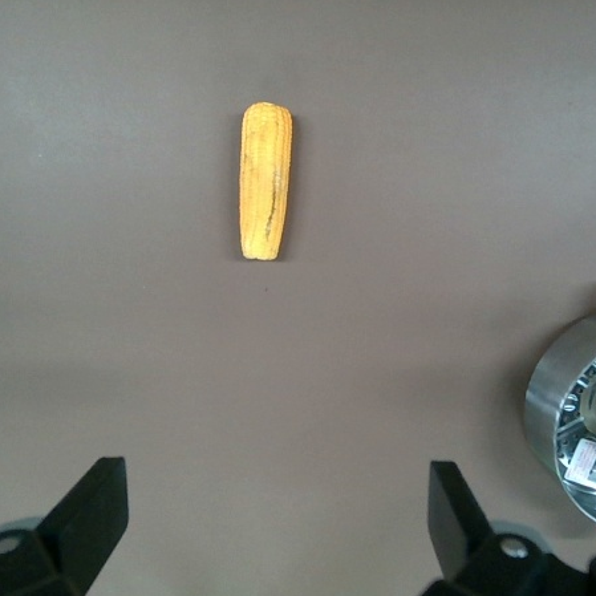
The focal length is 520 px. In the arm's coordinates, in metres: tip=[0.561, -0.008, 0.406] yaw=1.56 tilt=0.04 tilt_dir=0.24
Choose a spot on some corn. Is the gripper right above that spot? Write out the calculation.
Corn: at (264, 182)
Spot straight below the gripper: (300, 284)
Offset right in the picture ≈ -0.032 m
Offset up in the picture ≈ 0.109 m
Picture right, in the arm's axes = (cos(yaw), sin(yaw)) = (cos(1.56), sin(1.56)) = (0.011, 1.000)
Picture up, in the arm's axes = (-sin(yaw), cos(yaw)) = (-1.000, 0.011)
Move = offset right × picture right + offset up × picture up = -0.032 × (0.011, 1.000) + 0.109 × (-1.000, 0.011) = (-0.109, -0.031) m
Target = tip + move = (0.561, -0.008) + (-0.109, -0.031) = (0.452, -0.039) m
Distance to move = √((-0.109)² + (-0.031)²) = 0.113 m
Lined up (within 0.02 m)? 0.113 ≥ 0.02, so no
